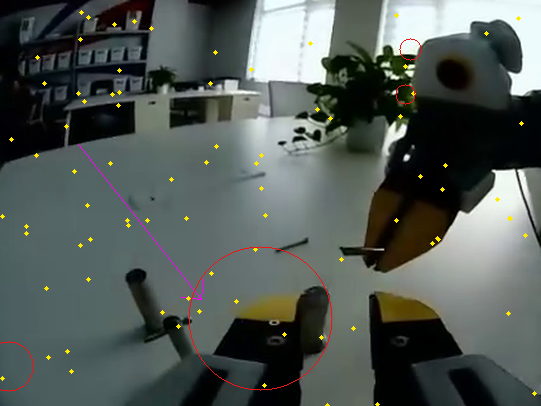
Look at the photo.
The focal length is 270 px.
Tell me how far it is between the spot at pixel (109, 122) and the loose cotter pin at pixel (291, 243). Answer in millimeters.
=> 4957
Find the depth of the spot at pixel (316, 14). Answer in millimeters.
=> 2887
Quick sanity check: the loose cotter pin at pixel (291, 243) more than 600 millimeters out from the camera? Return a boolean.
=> false
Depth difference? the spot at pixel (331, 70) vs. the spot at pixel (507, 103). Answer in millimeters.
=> 668
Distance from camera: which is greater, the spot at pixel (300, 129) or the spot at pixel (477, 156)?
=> spot at pixel (300, 129)
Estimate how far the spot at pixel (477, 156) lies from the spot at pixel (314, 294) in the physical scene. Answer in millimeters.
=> 152
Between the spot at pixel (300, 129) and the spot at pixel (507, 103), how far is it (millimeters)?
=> 672
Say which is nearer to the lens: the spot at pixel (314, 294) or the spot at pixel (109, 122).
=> spot at pixel (314, 294)
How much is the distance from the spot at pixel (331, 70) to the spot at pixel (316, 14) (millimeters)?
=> 2961
